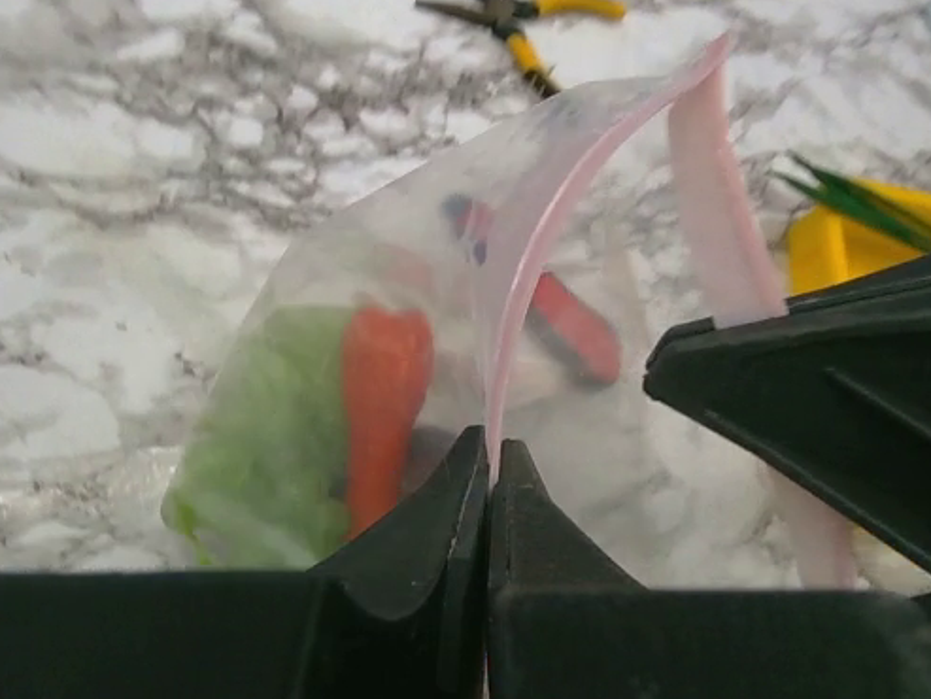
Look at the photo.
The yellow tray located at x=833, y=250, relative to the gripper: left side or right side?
Right
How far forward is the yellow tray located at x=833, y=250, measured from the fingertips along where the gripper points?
304 millimeters
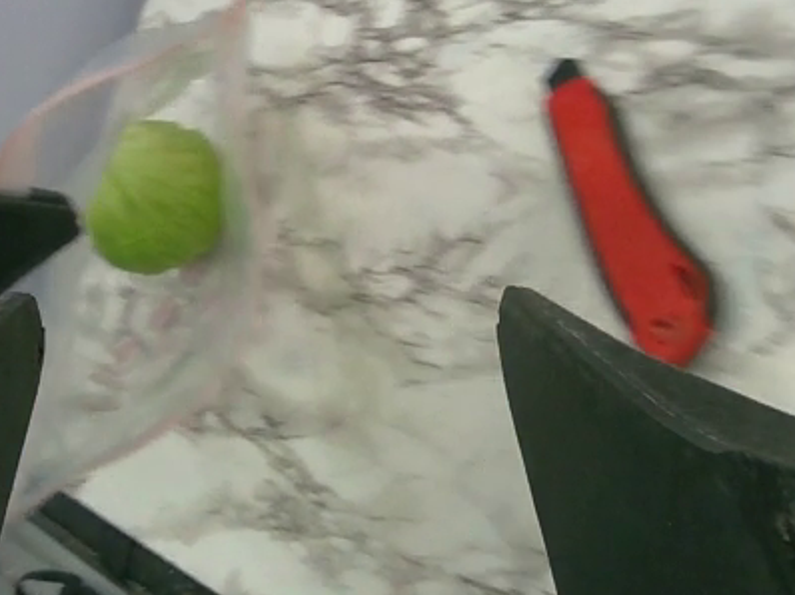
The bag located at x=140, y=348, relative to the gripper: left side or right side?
Left
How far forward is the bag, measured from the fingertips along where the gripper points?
203 millimeters
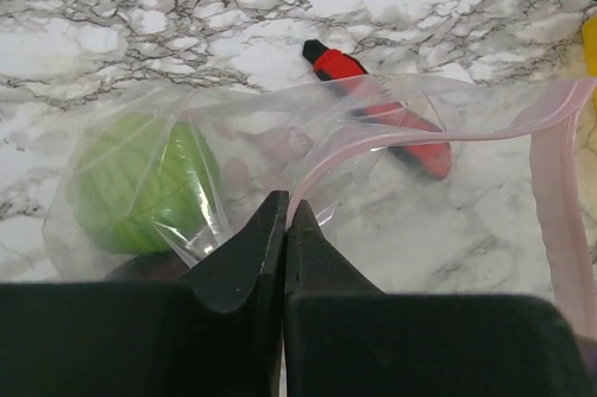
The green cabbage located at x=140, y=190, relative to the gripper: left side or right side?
Left
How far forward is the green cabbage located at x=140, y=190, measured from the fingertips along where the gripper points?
86 millimeters
